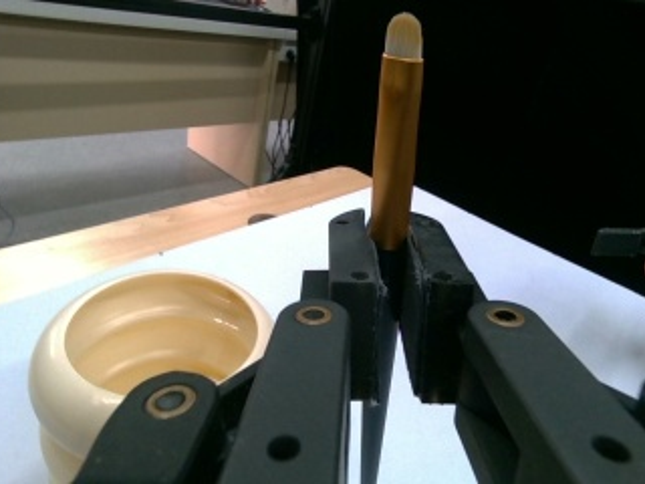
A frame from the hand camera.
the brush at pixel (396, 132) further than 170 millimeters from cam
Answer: No
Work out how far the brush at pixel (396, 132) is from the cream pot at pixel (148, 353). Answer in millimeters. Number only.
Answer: 196
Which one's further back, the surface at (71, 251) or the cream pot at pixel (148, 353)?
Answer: surface at (71, 251)
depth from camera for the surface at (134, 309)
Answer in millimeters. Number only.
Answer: 221
